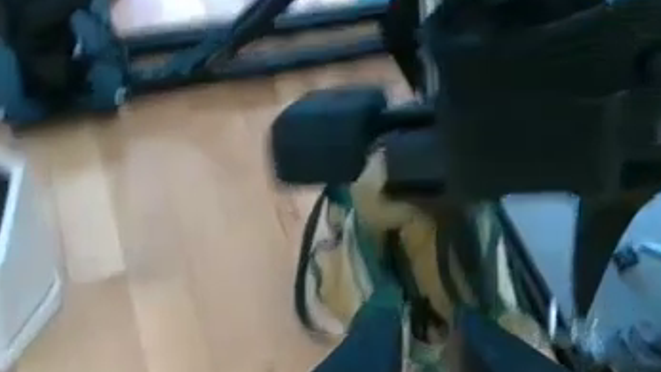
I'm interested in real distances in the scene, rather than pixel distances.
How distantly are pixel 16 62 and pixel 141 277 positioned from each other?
235 mm

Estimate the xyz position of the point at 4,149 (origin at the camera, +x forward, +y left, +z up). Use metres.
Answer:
(0.579, 0.296, 0.032)

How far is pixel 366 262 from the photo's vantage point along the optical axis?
0.405 meters

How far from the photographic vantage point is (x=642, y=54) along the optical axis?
0.151m

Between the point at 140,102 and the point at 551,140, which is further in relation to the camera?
the point at 140,102

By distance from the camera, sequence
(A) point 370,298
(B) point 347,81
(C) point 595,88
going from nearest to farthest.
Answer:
(C) point 595,88 < (A) point 370,298 < (B) point 347,81

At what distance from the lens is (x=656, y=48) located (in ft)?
0.499

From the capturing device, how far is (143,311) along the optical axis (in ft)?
1.664

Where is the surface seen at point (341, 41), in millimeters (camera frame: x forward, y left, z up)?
(698, -14, 160)

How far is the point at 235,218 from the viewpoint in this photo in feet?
1.864

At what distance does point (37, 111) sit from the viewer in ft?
1.917

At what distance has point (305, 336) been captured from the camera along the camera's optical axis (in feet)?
1.674

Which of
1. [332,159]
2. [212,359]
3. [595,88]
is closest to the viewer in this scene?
[595,88]

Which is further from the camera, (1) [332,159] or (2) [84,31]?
(2) [84,31]

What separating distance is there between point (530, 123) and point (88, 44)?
0.528 metres

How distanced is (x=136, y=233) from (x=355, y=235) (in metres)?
0.227

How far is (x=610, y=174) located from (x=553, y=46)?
3.5cm

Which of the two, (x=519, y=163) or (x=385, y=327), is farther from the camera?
(x=519, y=163)

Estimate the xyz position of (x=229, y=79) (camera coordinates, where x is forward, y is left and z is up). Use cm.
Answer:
(66.0, 10.4, 11.0)

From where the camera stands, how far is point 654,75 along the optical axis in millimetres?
146

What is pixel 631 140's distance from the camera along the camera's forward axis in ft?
0.489

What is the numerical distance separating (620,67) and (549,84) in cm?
1.8

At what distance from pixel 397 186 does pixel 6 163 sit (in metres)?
0.301
